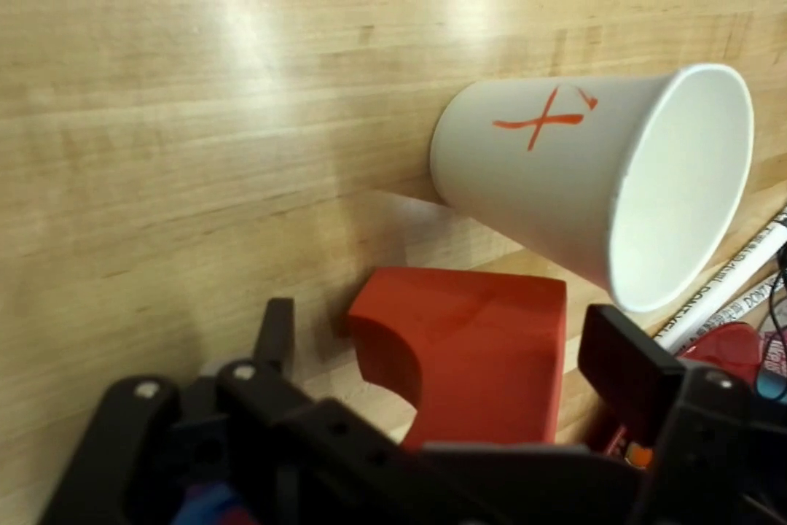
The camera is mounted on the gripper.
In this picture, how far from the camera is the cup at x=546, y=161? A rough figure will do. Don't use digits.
Seven inches.
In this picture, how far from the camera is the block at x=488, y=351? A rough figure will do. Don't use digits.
Seven inches.
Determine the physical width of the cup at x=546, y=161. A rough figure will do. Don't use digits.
Three inches.
